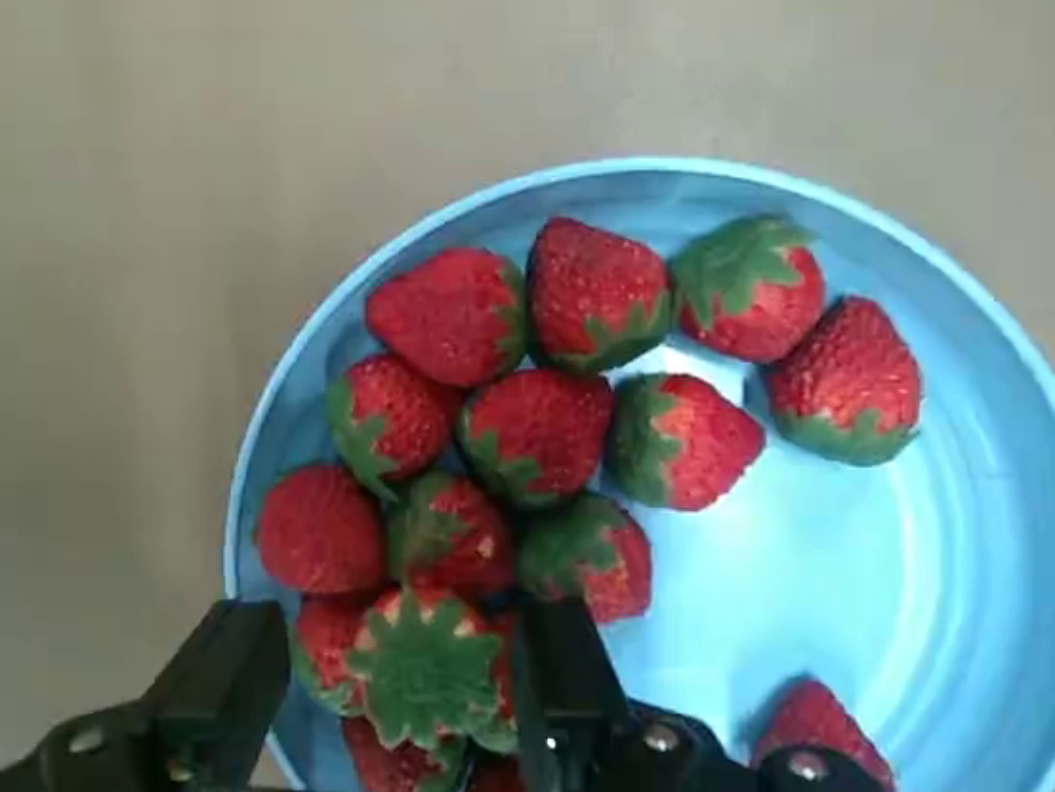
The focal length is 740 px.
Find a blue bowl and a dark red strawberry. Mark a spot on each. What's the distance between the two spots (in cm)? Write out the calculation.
Blue bowl: pixel (895, 583), depth: about 18.2 cm
Dark red strawberry: pixel (746, 279), depth: about 15.0 cm
Difference in the image plane: about 8.6 cm
Depth difference = 18.2 - 15.0 = 3.2 cm
Total distance = sqrt(difference in the image plane^2 + depth difference^2) = sqrt(8.6^2 + 3.2^2) = 9.2 cm
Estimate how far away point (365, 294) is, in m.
0.173
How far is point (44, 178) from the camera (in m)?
0.205
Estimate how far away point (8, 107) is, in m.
0.204
